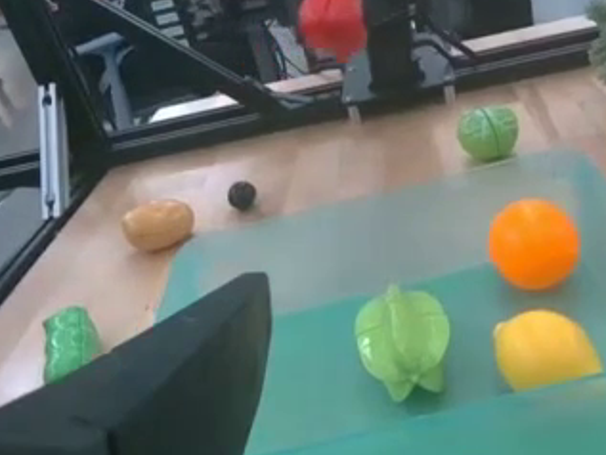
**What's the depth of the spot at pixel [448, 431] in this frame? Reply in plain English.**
About 227 millimeters from the camera.

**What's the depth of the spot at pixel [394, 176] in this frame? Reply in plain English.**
About 540 millimeters from the camera.

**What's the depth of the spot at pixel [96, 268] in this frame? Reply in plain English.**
About 550 millimeters from the camera.

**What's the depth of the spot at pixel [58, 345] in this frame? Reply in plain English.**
About 413 millimeters from the camera.

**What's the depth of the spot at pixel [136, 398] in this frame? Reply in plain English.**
About 67 millimeters from the camera.

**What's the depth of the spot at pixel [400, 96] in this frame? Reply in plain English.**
About 649 millimeters from the camera.

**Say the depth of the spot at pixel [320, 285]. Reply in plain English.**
The camera is 407 millimeters from the spot at pixel [320, 285].

